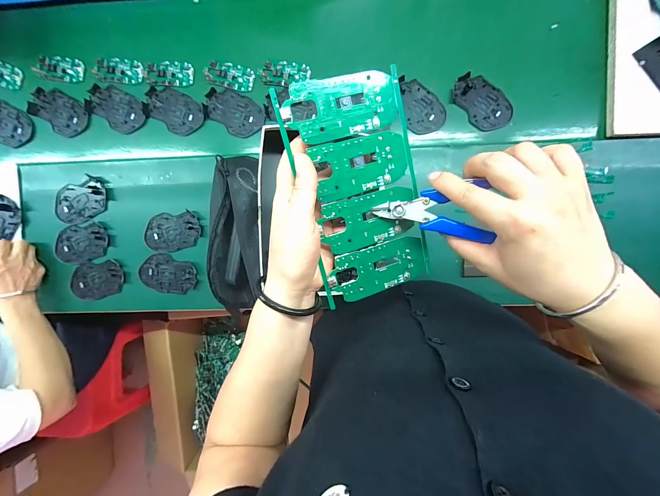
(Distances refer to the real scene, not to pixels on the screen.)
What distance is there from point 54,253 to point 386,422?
70.9 centimetres

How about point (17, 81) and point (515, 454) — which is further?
point (17, 81)

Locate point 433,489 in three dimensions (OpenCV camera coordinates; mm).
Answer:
(53, 123, 144)

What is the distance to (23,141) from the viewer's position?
56.3 cm

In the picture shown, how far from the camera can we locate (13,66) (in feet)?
1.801

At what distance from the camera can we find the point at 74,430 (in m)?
0.789

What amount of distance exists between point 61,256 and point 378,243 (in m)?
0.652

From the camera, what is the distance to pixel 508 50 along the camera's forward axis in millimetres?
527

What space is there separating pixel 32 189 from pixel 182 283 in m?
0.352

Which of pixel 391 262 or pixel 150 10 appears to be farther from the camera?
pixel 150 10

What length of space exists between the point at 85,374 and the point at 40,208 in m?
0.505

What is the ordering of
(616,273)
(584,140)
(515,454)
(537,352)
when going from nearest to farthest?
(515,454) → (616,273) → (537,352) → (584,140)

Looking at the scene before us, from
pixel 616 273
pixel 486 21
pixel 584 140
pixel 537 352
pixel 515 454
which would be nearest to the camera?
pixel 515 454

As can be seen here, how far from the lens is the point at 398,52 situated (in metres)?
0.555

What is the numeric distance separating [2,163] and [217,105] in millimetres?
441

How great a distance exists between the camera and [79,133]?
0.557 m

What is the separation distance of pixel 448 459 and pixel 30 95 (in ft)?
2.835

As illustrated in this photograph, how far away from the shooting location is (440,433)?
163mm

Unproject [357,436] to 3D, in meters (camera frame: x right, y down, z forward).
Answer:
(0.016, 0.112, 0.168)

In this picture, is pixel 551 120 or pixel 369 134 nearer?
pixel 369 134

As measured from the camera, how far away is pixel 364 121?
24.1cm

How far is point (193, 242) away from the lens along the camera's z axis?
55.8 cm

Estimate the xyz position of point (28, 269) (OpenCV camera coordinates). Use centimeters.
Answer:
(-57.4, 4.1, 53.9)
